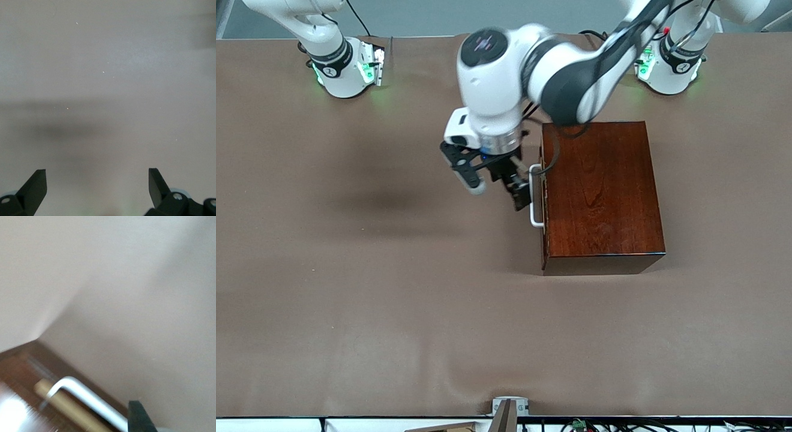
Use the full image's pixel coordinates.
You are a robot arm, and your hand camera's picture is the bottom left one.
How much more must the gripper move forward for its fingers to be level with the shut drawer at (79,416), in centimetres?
12.9
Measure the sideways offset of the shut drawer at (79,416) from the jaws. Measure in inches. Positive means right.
0.6
